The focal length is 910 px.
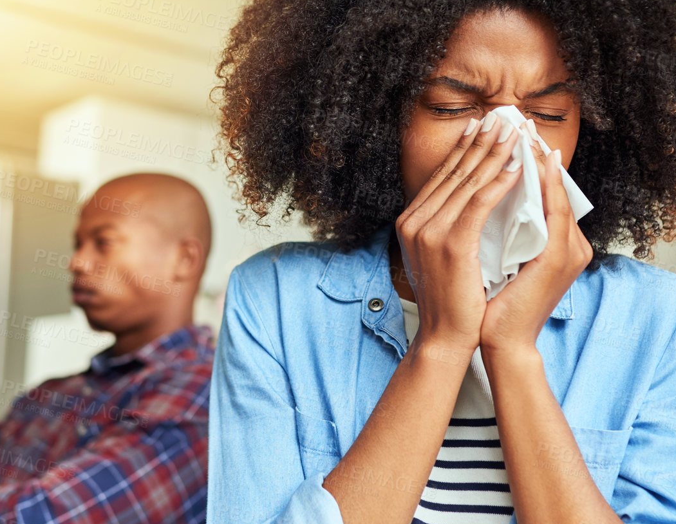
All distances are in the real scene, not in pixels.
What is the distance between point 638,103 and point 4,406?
169 inches

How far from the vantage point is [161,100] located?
5.31 metres

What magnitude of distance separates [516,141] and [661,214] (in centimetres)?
39

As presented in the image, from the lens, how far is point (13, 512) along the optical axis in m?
1.43

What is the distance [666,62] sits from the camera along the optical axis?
1.09 metres

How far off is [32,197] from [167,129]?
2.93ft

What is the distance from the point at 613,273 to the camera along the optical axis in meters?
1.03

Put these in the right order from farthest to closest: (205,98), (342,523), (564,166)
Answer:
(205,98)
(564,166)
(342,523)

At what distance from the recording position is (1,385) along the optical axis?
4.66 m

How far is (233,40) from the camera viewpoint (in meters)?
1.25

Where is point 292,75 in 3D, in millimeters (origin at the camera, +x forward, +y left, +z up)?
(1143, 57, 232)

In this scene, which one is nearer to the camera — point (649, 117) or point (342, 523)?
point (342, 523)

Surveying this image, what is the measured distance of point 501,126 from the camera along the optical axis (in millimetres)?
910

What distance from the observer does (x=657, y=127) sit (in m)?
1.11

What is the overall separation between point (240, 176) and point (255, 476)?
1.57 feet

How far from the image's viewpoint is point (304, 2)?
1.14 meters

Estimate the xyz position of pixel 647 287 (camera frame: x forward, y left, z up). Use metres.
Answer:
(1.01, -0.34, -0.03)

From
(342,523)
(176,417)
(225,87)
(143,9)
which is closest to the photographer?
(342,523)

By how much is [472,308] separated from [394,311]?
0.16 m

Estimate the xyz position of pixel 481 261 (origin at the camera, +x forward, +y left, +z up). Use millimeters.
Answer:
(932, -146, 1)

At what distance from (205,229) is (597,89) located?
1.21m

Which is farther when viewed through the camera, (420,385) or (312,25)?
(312,25)
